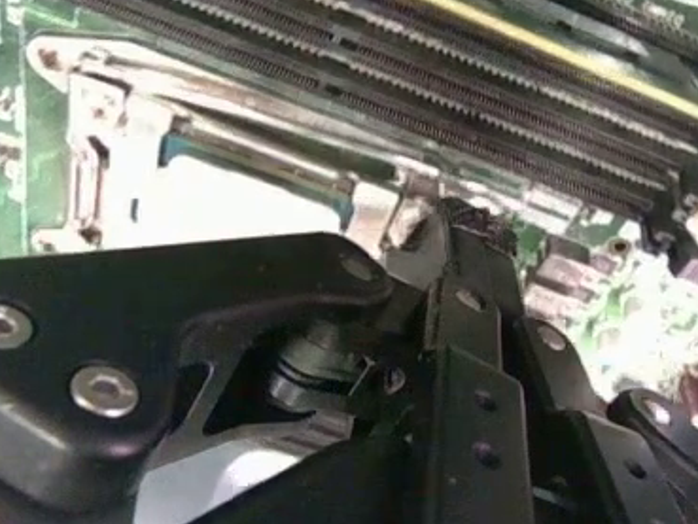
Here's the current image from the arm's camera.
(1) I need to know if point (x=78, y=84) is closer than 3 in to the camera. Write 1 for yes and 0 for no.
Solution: 0
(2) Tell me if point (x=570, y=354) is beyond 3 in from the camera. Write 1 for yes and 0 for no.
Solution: 1
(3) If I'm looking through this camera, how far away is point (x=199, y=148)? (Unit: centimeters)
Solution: 16.2 cm.
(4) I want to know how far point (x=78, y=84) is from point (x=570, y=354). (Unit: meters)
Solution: 0.110 m.
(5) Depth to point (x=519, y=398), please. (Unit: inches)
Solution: 3.7 in.
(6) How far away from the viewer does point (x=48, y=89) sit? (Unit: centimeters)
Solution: 16.5 cm.
